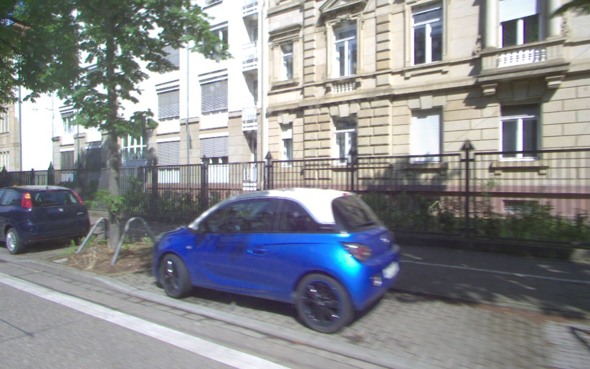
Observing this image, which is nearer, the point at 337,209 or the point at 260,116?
the point at 337,209

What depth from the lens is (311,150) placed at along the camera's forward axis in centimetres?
1565

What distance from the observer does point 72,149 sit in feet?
87.7

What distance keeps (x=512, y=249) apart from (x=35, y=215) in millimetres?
10159

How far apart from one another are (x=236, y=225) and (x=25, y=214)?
5959 millimetres

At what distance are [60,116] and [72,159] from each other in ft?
12.1

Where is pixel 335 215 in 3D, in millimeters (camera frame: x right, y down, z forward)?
(460, 343, 4007)

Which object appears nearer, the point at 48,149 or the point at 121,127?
the point at 121,127

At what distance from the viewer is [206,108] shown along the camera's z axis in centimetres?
1937

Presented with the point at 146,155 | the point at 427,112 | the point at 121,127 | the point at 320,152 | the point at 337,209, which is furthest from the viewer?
the point at 146,155

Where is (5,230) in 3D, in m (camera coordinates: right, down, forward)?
(-6.76, 1.02, 7.89)

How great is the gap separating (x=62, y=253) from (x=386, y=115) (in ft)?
38.1

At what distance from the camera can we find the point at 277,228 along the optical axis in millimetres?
4123

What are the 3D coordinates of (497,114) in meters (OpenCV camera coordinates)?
(6.98, -2.33, 12.18)

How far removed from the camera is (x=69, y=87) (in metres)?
6.34

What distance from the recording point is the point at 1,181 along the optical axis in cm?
1976

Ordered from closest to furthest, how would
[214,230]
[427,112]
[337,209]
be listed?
[337,209] < [214,230] < [427,112]

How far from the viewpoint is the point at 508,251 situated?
6.88 metres

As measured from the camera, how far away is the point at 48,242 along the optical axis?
350 inches

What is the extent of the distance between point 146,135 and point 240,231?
23.2 metres

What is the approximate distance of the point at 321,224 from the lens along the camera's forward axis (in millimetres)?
3900

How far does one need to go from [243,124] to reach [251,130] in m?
0.60

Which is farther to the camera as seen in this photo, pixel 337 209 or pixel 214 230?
pixel 214 230
